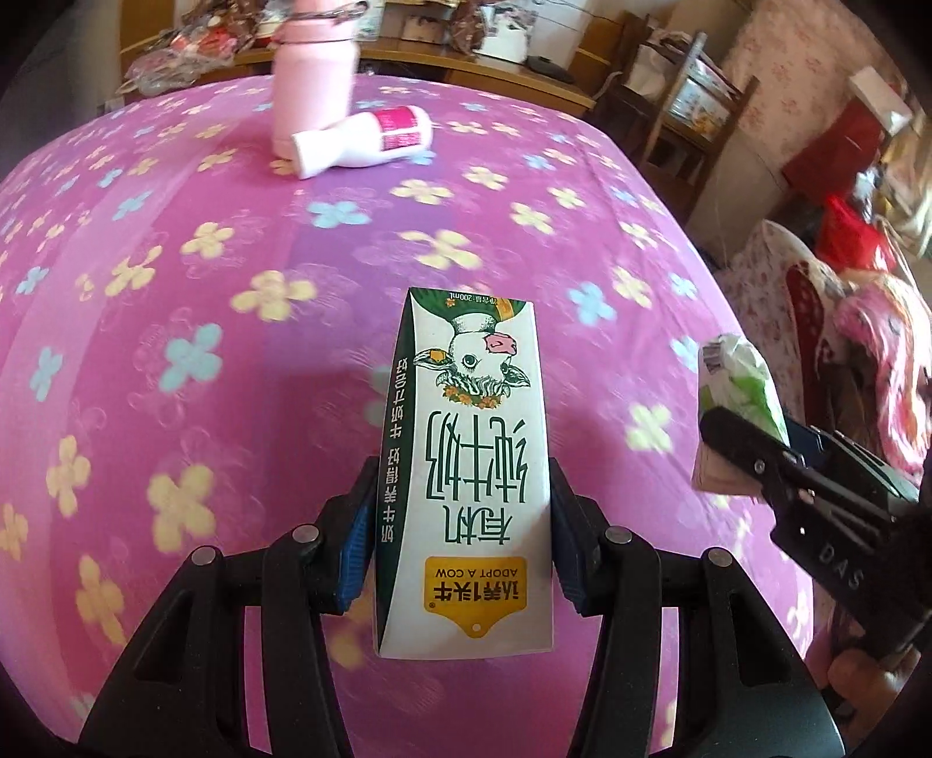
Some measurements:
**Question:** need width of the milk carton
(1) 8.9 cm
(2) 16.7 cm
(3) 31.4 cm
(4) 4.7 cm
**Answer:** (4)

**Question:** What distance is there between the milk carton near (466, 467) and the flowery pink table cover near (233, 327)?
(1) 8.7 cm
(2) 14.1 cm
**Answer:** (2)

